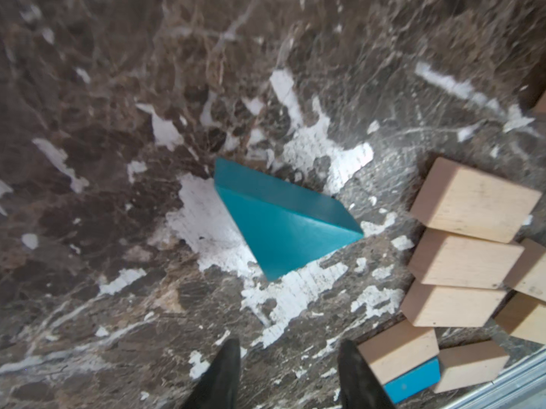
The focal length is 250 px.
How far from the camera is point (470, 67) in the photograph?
10.3 centimetres

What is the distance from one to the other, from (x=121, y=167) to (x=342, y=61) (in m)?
0.090

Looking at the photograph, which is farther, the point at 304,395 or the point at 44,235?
the point at 304,395

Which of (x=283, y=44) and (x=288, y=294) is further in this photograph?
(x=288, y=294)

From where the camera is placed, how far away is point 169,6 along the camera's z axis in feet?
0.269

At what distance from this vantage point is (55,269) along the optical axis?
0.364ft

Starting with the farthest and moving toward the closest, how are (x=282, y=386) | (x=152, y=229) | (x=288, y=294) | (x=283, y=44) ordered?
1. (x=282, y=386)
2. (x=288, y=294)
3. (x=152, y=229)
4. (x=283, y=44)

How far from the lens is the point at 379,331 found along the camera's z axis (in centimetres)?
16.6

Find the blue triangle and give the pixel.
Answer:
(280,223)

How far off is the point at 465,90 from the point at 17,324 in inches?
8.64

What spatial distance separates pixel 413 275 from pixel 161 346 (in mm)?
148

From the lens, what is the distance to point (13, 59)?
0.269 ft

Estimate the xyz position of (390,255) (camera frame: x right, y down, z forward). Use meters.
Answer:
(0.066, 0.027, 0.139)

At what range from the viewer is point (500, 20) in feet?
0.321

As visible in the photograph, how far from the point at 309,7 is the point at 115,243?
0.112 metres

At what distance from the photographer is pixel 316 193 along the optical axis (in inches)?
4.38

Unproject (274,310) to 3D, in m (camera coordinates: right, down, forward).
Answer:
(0.001, 0.056, 0.141)

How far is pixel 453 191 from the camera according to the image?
0.110 meters
